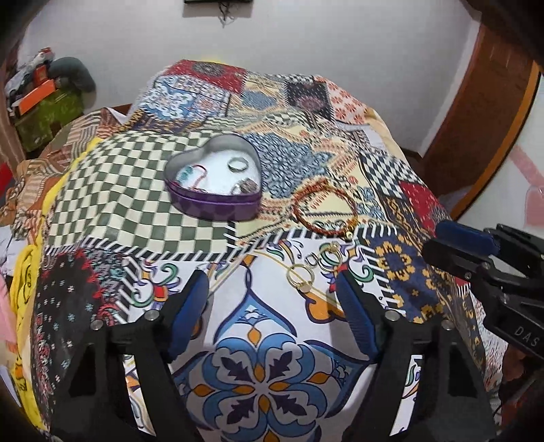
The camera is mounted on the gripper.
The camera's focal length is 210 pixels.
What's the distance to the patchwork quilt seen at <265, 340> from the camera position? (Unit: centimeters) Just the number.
10.3
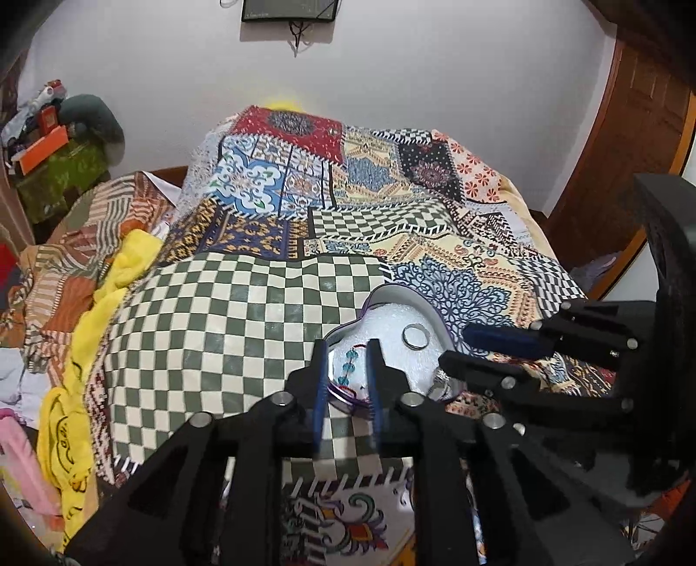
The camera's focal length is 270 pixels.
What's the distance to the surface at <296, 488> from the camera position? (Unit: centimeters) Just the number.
12.2
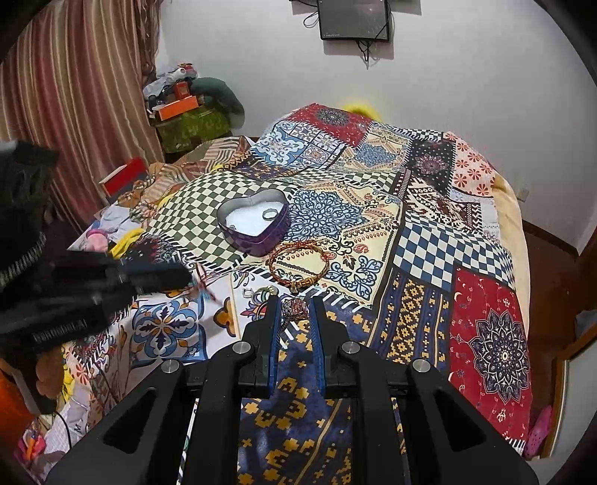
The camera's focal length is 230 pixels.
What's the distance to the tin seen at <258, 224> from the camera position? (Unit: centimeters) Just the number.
29.9
